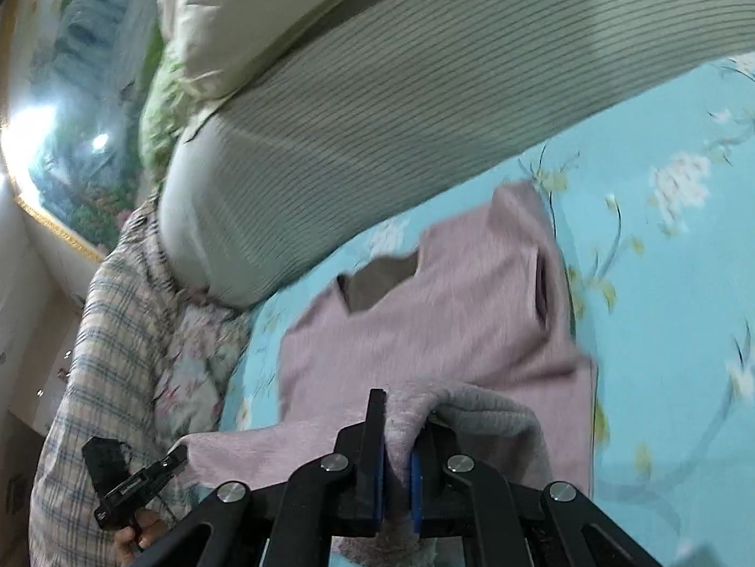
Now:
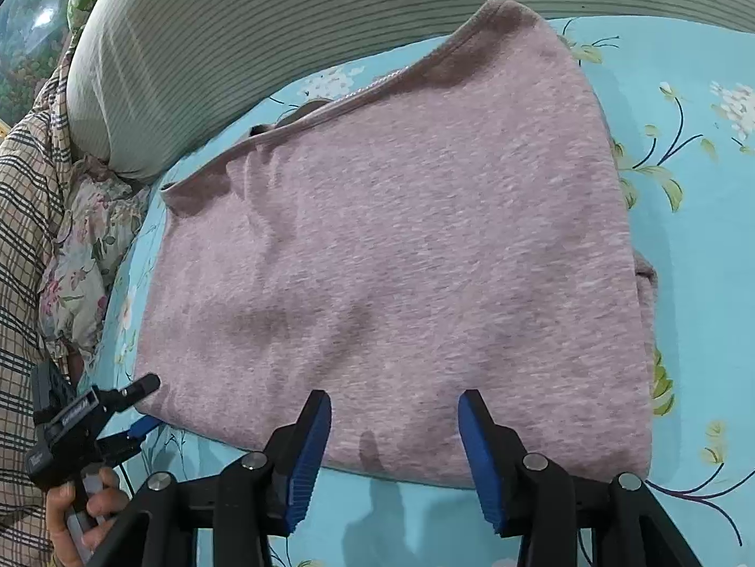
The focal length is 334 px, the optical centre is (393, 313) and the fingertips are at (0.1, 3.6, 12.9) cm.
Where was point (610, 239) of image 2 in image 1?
[560, 350]
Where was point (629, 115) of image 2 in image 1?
[581, 239]
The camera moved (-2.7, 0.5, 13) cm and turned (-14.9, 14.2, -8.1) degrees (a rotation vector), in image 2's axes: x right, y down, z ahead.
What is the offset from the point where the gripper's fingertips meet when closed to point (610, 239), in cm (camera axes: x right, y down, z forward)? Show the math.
Same point in image 1: (560, 350)
Lens distortion: too large to triangulate
Estimated depth ~ 11.0 cm
Right of the camera ~ 8.7 cm
Down from the camera ~ -2.9 cm
From the fingertips = (right, down, depth) - fingertips = (8.7, -2.9, 11.0) - (0.1, 3.6, 12.9) = (8.6, -6.5, -1.9) cm
Would closing now pinch that exact spot? no
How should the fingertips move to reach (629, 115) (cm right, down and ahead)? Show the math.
Same point in image 1: (581, 239)
Lens distortion: too large to triangulate
Estimated depth ~ 13.2 cm
Right of the camera ~ 13.9 cm
Down from the camera ~ -11.6 cm
From the fingertips = (right, down, depth) - fingertips = (13.9, -11.6, 13.2) - (0.1, 3.6, 12.9) = (13.8, -15.2, 0.3) cm
Would closing now pinch that exact spot? no
